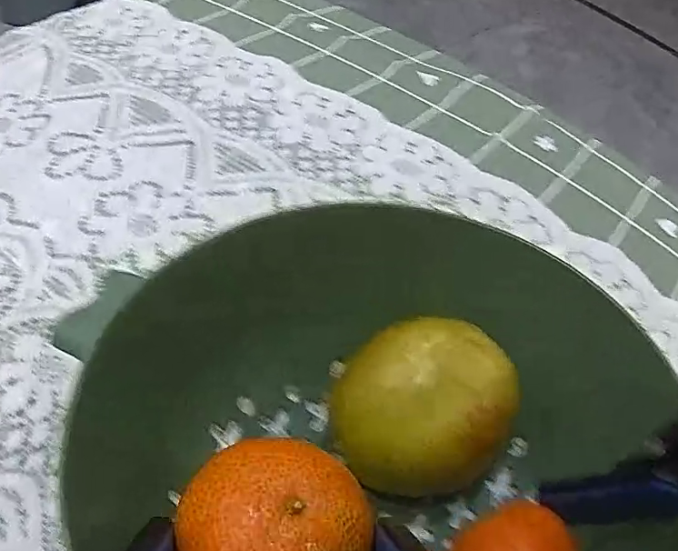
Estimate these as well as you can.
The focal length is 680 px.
Operator: What's the distance from my viewpoint to the spot at pixel x=566, y=414?
Robot: 9.8 inches
Operator: What's the distance from my viewpoint to the spot at pixel x=114, y=11?
Robot: 19.9 inches
Operator: What's the distance from my viewpoint to the spot at pixel x=171, y=550?
Robot: 5.0 inches
Operator: What's the distance from my viewpoint to the spot at pixel x=326, y=78?
Robot: 18.2 inches
Operator: What's the distance from my viewpoint to the spot at pixel x=64, y=193?
Robot: 13.6 inches
Operator: What's the distance from my viewpoint to the spot at pixel x=463, y=440?
Robot: 8.6 inches
Operator: Using depth, how far is the spot at pixel x=64, y=193 from the spot at pixel x=315, y=387?
Robot: 7.1 inches
Operator: camera to the spot at pixel x=315, y=387 distance pls
Robot: 10.8 inches
